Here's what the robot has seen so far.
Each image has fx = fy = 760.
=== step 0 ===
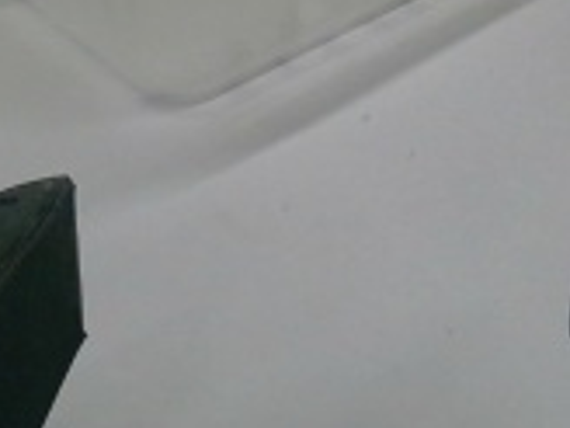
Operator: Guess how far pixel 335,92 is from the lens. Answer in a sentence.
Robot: Pixel 335,92 sits 27.5 centimeters from the camera.
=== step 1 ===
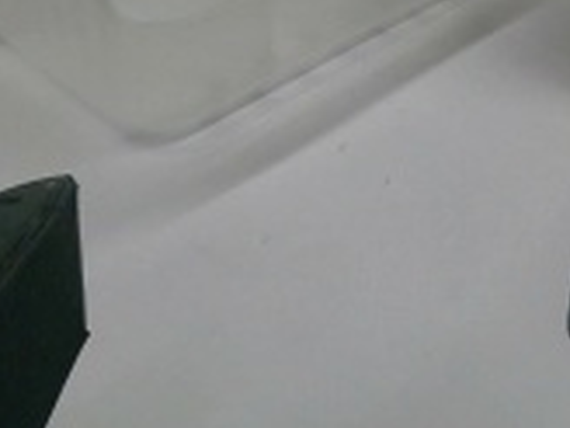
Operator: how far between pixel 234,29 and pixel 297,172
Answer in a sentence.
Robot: The 3D distance between pixel 234,29 and pixel 297,172 comes to 5.3 centimeters.
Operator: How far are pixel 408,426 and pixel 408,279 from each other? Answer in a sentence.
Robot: The distance from pixel 408,426 to pixel 408,279 is 5.0 centimeters.
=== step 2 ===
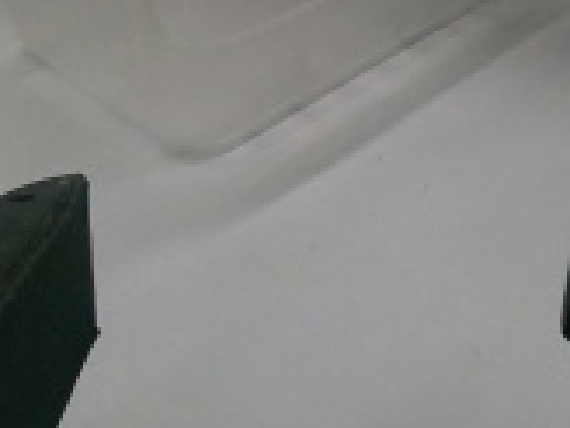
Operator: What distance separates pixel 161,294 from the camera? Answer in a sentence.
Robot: Looking through the camera, pixel 161,294 is about 22.9 centimeters away.
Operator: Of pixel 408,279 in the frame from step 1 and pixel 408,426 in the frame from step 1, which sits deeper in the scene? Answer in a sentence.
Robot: Comparing how far pixel 408,279 in the frame from step 1 and pixel 408,426 in the frame from step 1 are from the camera, the farther is pixel 408,279 in the frame from step 1.
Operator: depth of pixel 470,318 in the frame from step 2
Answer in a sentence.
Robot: Measured from the camera, pixel 470,318 in the frame from step 2 is 22.8 centimeters away.
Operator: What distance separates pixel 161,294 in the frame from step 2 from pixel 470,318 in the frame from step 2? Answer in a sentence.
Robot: The distance from pixel 161,294 in the frame from step 2 to pixel 470,318 in the frame from step 2 is 9.3 centimeters.
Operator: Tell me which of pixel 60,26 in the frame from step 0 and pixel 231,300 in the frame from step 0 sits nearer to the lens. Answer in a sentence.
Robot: Of the two, pixel 60,26 in the frame from step 0 and pixel 231,300 in the frame from step 0, the one nearest the camera is pixel 231,300 in the frame from step 0.
